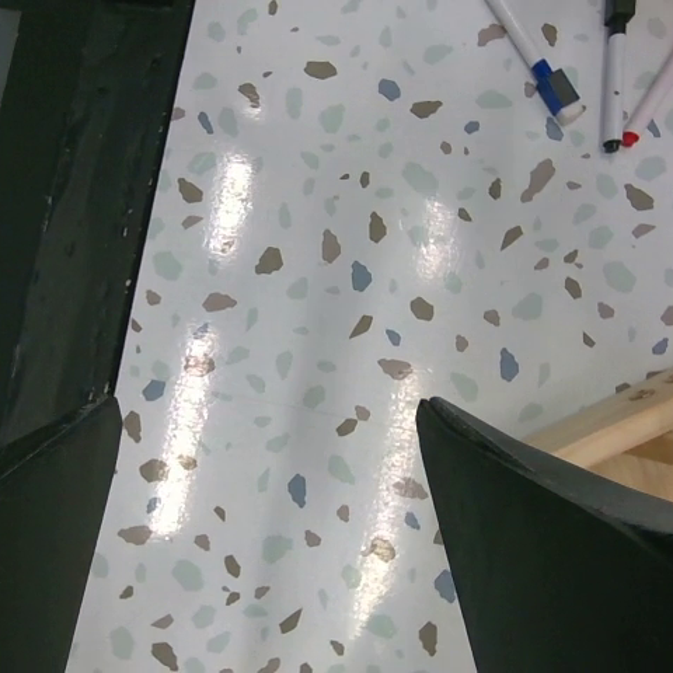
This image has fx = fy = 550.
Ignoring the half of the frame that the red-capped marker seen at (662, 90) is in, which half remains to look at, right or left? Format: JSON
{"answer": "left"}
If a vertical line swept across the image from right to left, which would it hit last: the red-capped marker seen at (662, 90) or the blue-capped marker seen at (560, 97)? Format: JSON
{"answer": "the blue-capped marker"}
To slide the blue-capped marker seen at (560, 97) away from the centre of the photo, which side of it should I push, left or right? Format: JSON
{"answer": "left"}
